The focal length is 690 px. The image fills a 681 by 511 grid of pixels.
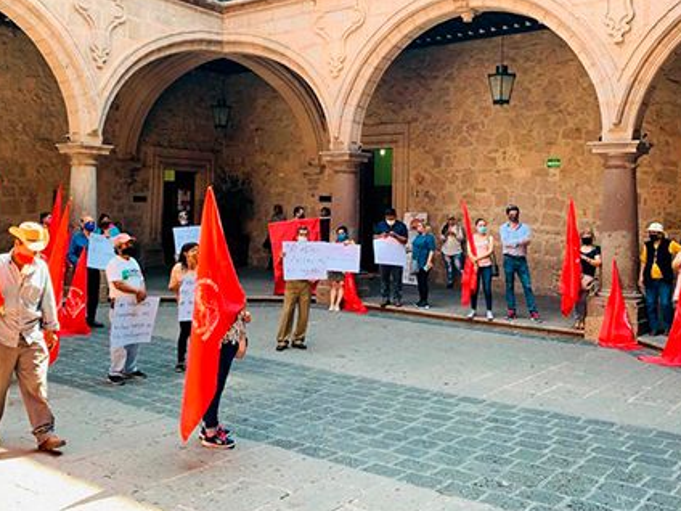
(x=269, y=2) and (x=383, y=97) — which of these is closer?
(x=269, y=2)

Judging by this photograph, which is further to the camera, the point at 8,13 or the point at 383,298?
the point at 383,298

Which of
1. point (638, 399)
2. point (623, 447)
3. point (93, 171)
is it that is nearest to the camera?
point (623, 447)

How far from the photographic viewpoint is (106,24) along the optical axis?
11.2m

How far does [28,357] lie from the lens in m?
4.55

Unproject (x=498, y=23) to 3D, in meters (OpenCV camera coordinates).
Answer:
(2.89, -4.26, 12.75)

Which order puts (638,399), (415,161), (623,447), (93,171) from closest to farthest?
(623,447), (638,399), (93,171), (415,161)

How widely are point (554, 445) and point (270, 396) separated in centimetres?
246

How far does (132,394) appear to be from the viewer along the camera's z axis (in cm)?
612

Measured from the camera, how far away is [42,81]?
14430 mm

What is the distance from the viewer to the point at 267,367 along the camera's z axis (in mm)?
7389

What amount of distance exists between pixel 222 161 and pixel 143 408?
13.4 m

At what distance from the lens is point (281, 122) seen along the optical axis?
17413 mm

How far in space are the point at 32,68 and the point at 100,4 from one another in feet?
13.3

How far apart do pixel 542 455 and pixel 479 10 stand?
26.1 feet

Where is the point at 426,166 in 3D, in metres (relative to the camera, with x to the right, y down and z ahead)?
(1.85, -1.93, 15.01)

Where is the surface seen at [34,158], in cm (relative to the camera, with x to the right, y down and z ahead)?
(-650, -206, 1436)

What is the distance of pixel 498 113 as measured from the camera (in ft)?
45.9

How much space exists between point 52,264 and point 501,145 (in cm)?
933

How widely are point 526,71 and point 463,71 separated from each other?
4.48 feet

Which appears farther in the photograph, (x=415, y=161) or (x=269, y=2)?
(x=415, y=161)

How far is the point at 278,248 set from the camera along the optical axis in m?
10.4

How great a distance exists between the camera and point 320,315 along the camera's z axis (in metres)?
11.2
